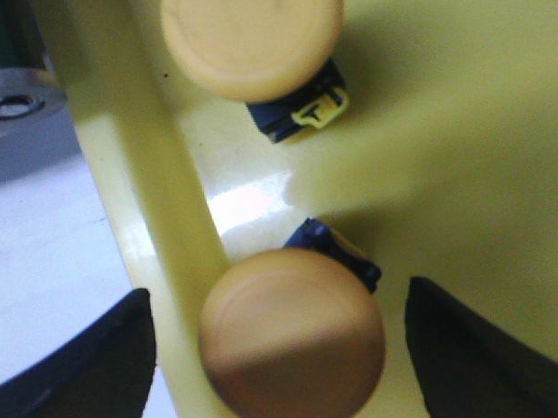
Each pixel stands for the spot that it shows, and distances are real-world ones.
The segment joining pixel (486, 135) and pixel (132, 258) has a length of 13.0 cm.
The depth of pixel (383, 116) is 16.3 cm.
The distance from pixel (383, 116) to pixel (302, 371) is 10.4 cm.
Measured from the camera, pixel (132, 258) is 14.8 cm away.
Pixel (398, 75) sits 16.2 cm from the camera.
Of pixel (486, 135) and pixel (302, 371), the one with the larger depth is pixel (486, 135).
The range from the camera to pixel (216, 343) is 9.5 cm.
The distance from pixel (398, 75) to pixel (216, 343) is 11.7 cm.
